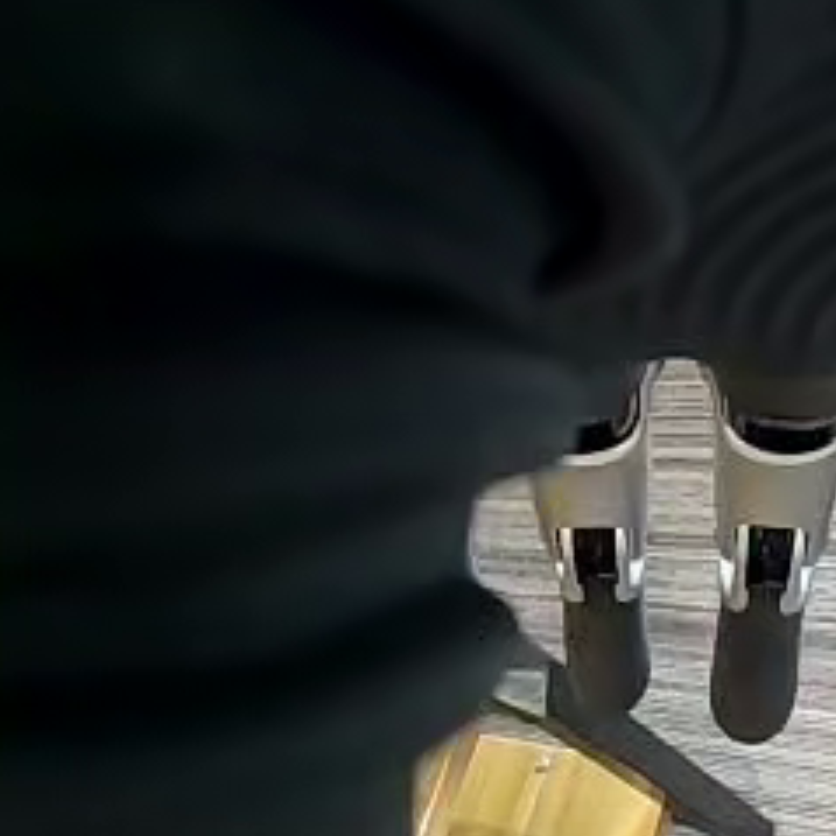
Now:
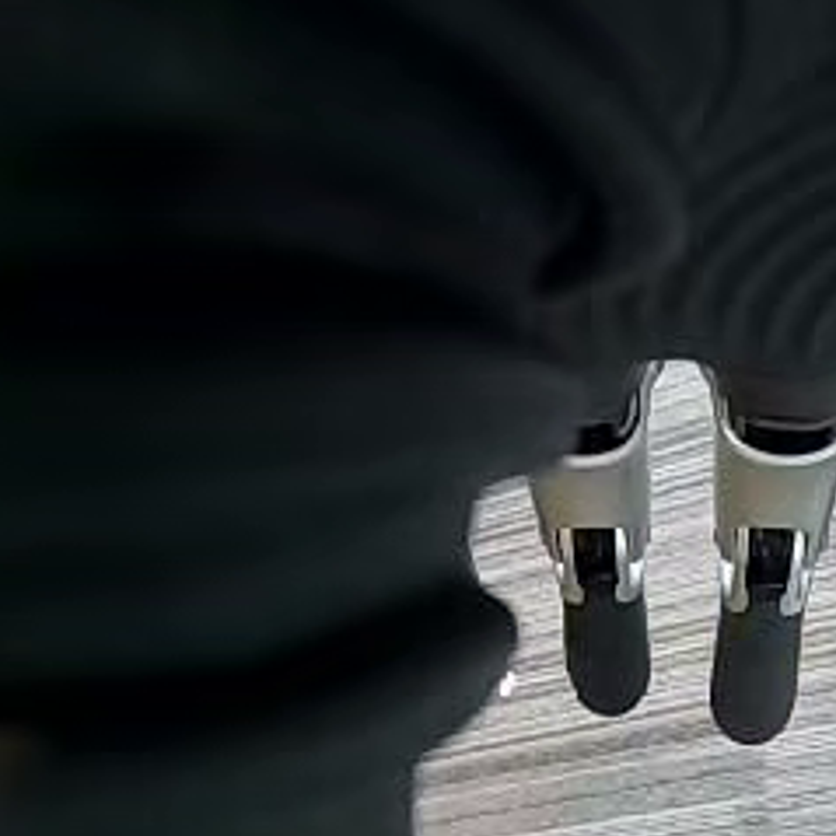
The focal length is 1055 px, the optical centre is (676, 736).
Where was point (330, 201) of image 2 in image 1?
on the gripper
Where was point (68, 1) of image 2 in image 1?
on the gripper
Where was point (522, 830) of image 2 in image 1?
out of view
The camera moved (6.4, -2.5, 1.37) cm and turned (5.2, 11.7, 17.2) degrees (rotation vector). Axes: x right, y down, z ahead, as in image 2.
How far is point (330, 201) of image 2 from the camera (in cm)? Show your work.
In image 1: it moves with the camera, so can't triangulate
Depth: about 4.1 cm
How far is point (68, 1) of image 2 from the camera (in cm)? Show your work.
In image 1: it moves with the camera, so can't triangulate
Depth: about 3.4 cm
